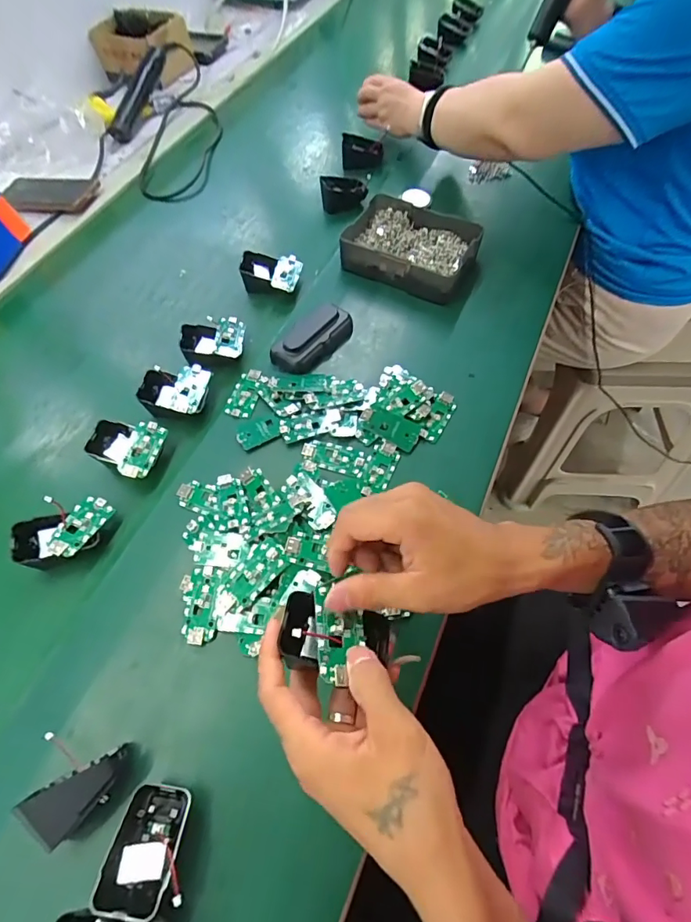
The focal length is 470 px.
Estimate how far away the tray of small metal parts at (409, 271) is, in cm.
62.8
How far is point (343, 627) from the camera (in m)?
0.29
